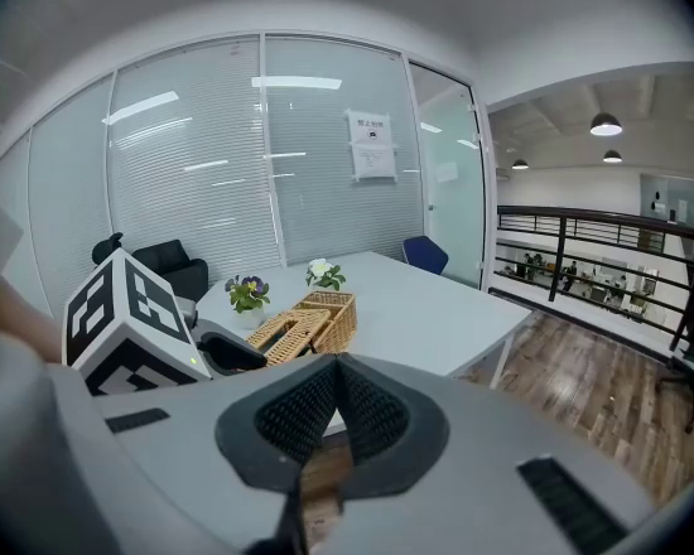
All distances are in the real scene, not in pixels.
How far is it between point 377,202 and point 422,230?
457 mm

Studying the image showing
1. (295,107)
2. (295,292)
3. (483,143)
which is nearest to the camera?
(295,292)

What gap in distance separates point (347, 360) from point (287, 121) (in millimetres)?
1313

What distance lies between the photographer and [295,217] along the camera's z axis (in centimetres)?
109.0

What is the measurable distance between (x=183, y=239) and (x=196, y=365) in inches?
47.00

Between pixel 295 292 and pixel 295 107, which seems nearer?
pixel 295 292

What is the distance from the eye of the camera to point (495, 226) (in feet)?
5.803

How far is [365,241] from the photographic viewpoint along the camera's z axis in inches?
50.92

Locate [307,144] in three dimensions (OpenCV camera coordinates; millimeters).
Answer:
(-237, -809, 986)

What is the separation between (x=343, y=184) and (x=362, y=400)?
1.237 metres

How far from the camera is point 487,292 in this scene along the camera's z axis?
2044 mm

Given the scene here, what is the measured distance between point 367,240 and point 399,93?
1192 mm

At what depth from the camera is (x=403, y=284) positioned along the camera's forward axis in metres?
0.708

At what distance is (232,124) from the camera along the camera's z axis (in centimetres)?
79.1

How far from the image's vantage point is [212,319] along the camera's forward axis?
560 millimetres

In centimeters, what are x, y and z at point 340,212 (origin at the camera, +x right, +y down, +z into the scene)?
(-4.3, -41.7, 117.7)

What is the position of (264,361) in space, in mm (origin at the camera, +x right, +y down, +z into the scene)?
(-102, 107, 220)

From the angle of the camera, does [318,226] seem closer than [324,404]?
No

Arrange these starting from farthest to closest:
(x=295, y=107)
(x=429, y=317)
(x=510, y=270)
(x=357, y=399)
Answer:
(x=510, y=270) → (x=295, y=107) → (x=429, y=317) → (x=357, y=399)

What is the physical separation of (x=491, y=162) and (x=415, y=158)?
1.082 meters

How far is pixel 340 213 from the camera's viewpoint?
3.871 ft

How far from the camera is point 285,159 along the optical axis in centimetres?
97.1

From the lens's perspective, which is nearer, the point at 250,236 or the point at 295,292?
the point at 295,292
